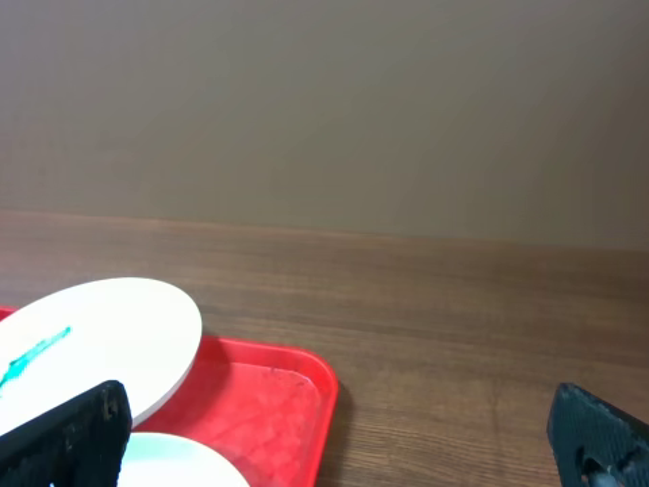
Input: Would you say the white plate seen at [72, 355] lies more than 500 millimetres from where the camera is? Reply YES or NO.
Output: NO
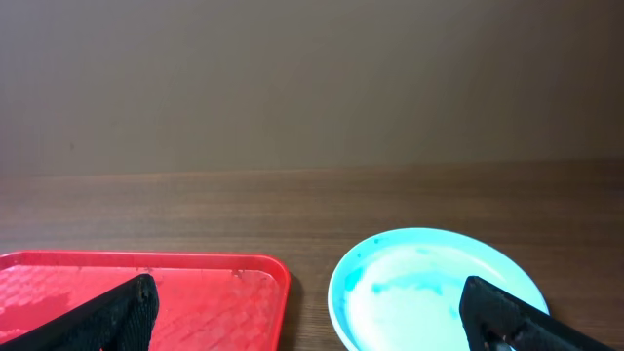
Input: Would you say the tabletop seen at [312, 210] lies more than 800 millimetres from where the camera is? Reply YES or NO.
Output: NO
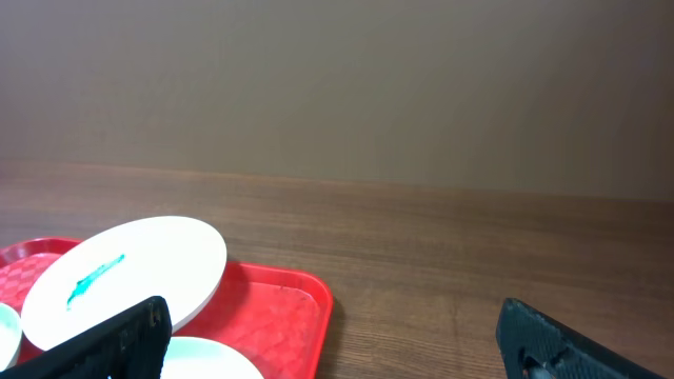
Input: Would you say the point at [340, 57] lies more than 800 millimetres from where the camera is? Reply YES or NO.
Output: NO
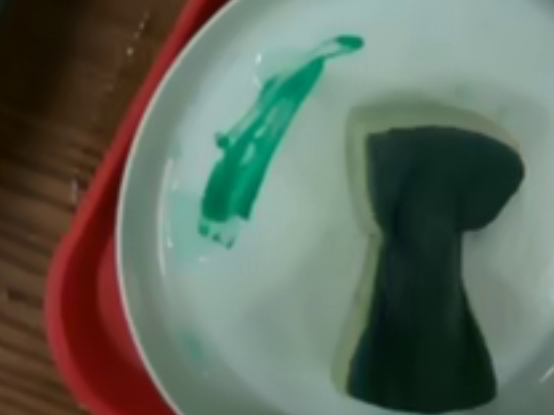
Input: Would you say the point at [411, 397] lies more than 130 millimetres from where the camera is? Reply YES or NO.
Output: YES
